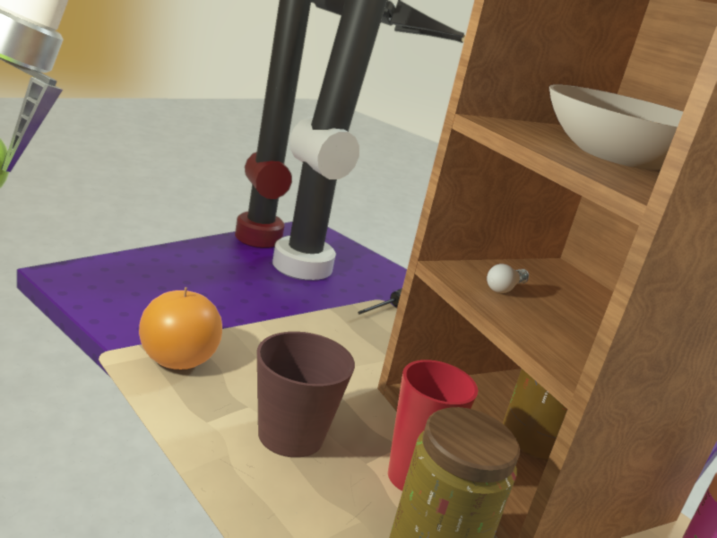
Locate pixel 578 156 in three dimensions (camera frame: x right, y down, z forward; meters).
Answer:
(0.178, -0.091, 0.558)

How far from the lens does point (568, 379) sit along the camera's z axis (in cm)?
52.8

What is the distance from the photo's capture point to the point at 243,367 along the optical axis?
74.7 centimetres

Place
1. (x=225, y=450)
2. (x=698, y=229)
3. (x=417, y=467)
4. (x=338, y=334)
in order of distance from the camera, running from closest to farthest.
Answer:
(x=698, y=229) < (x=417, y=467) < (x=225, y=450) < (x=338, y=334)

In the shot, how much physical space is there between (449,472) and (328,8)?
0.821 meters

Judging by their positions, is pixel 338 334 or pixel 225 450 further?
pixel 338 334

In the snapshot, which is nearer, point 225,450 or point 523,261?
point 225,450

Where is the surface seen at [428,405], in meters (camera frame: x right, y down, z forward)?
(0.058, 0.113, 0.569)

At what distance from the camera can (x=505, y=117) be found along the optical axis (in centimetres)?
65.4

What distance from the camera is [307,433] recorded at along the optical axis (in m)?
0.616

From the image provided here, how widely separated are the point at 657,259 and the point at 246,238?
689 mm

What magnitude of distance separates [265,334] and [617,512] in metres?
0.422

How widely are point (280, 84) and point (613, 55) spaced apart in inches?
18.04

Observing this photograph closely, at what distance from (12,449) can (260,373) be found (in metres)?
1.419

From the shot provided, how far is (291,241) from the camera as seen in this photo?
979 millimetres

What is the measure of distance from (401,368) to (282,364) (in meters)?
0.145

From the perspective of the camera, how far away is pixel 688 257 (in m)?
0.473

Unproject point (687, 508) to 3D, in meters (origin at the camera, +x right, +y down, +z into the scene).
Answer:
(0.981, 0.714, 2.055)

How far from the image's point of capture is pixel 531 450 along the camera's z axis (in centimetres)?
67.2

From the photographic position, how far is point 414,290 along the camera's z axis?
701 millimetres

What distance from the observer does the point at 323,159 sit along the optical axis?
90.0cm

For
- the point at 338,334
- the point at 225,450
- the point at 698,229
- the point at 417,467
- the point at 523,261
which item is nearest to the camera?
the point at 698,229

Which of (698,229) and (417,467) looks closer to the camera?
(698,229)
